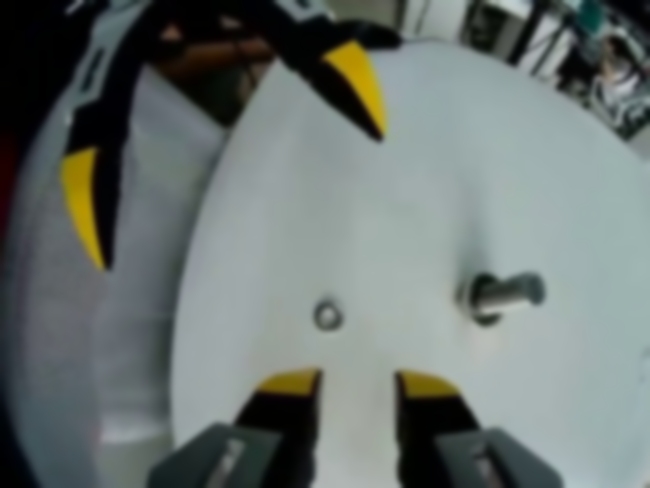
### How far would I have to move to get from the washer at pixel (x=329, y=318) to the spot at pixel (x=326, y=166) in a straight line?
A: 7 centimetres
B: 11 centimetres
B: 11 centimetres

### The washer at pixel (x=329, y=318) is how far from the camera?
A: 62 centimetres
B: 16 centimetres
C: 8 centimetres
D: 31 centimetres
B: 16 centimetres

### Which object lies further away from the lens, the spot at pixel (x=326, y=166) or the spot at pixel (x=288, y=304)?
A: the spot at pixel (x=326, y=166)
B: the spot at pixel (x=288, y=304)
A: the spot at pixel (x=326, y=166)

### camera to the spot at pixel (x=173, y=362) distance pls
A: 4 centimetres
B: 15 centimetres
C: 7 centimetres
B: 15 centimetres

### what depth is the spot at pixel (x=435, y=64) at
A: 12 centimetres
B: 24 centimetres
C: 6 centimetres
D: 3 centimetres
B: 24 centimetres

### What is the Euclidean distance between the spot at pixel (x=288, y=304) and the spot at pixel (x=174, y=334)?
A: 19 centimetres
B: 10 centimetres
B: 10 centimetres

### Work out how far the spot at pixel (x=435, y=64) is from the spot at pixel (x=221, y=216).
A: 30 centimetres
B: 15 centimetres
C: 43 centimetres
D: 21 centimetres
A: 30 centimetres

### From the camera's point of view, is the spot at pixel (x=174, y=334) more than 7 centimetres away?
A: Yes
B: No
A: Yes

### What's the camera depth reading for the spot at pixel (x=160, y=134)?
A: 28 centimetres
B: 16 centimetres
B: 16 centimetres

